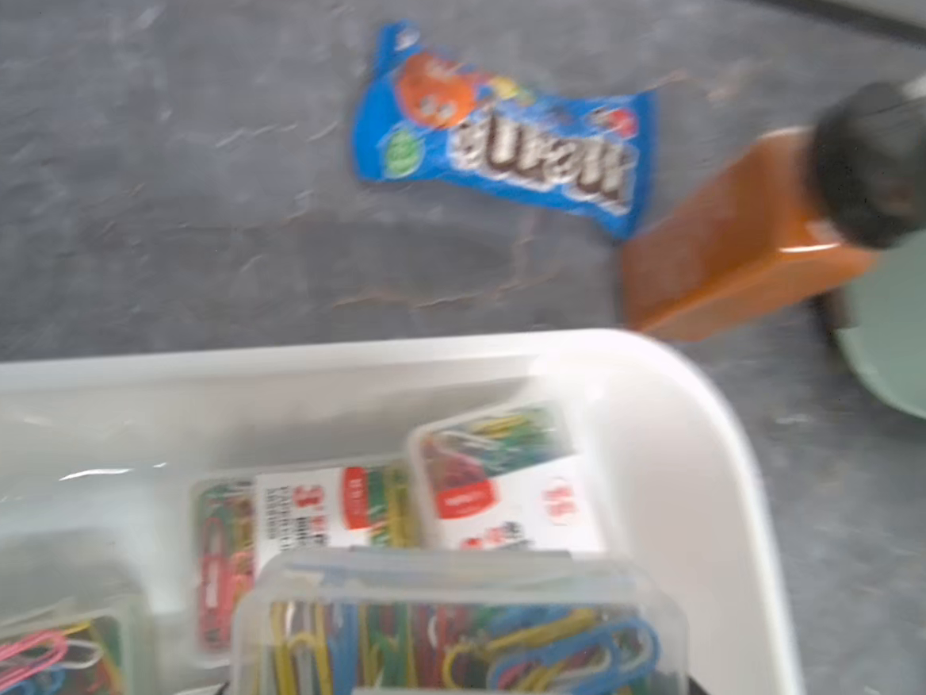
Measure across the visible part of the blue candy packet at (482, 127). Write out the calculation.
True size: about 12.6 cm
Opposite edges: (365, 94), (650, 175)
Size in the image = sqrt((650 - 365)^2 + (175 - 94)^2) = 296 px
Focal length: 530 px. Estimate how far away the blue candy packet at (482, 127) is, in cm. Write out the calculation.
Depth = focal length * true size / size in the image = 530 * 12.6 / 296 = 22.6 cm
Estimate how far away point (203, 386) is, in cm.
12.5
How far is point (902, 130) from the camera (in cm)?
14.8
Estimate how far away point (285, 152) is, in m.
0.20
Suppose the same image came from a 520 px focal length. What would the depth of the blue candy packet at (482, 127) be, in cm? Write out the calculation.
Depth = focal length * true size / size in the image = 520 * 12.6 / 296 = 22.1 cm
